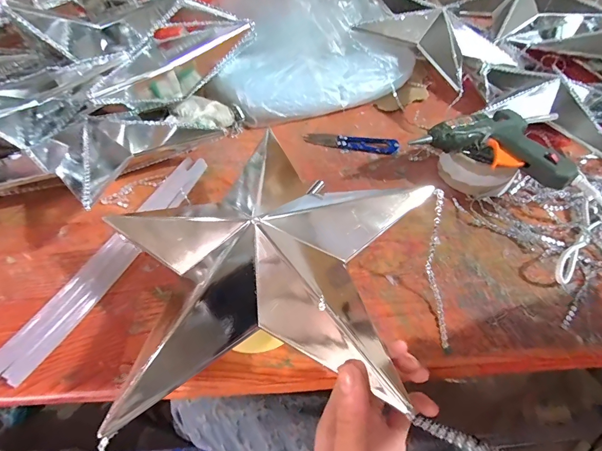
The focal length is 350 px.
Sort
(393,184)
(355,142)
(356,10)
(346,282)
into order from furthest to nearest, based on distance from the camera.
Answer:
(356,10) → (355,142) → (393,184) → (346,282)

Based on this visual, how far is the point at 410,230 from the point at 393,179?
0.078 metres

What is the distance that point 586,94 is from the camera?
46.0cm

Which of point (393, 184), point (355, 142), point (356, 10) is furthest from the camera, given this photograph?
point (356, 10)

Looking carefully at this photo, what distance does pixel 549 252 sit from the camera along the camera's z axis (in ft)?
1.080

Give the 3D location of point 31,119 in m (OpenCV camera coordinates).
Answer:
(-0.273, -0.108, 0.372)

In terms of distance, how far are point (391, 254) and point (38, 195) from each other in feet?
1.280

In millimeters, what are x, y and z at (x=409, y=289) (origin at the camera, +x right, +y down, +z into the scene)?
(98, 57, 312)

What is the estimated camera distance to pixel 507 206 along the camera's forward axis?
1.222 ft

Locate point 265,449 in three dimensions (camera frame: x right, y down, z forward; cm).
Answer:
(-3.2, 20.6, 32.9)

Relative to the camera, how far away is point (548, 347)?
0.887 feet

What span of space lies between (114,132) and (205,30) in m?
0.164

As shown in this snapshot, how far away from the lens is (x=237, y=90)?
0.468 m

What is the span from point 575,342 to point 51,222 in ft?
1.644

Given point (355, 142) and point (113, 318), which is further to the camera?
point (355, 142)

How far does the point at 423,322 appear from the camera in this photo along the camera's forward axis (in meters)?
0.290

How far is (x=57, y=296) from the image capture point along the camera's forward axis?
12.61 inches

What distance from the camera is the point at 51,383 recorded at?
0.270 meters

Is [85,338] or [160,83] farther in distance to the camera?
[160,83]

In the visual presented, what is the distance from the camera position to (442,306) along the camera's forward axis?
293mm

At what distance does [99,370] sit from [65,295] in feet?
0.278

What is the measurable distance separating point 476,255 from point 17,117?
0.473 metres

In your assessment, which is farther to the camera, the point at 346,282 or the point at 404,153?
the point at 404,153
